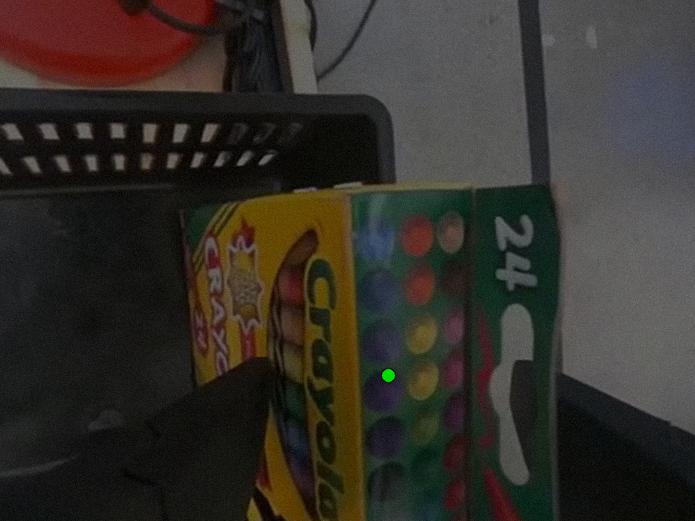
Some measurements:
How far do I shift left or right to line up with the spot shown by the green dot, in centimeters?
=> Left: 0.4 centimetres
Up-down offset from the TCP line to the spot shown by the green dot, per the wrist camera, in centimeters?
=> Up: 1.2 centimetres
